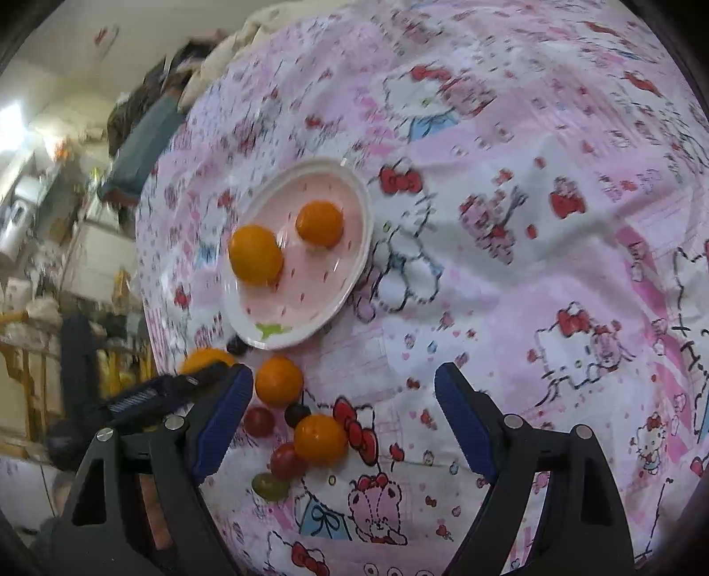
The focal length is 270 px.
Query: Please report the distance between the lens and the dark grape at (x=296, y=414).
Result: 215 millimeters
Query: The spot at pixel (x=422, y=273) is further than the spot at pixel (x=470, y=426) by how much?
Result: 115 millimeters
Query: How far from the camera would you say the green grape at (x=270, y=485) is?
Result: 192 millimeters
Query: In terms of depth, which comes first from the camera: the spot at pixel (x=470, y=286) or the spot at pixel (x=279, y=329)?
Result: the spot at pixel (x=470, y=286)
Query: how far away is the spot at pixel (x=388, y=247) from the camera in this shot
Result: 209 millimeters
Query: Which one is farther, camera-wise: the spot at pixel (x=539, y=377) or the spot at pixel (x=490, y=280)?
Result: the spot at pixel (x=490, y=280)
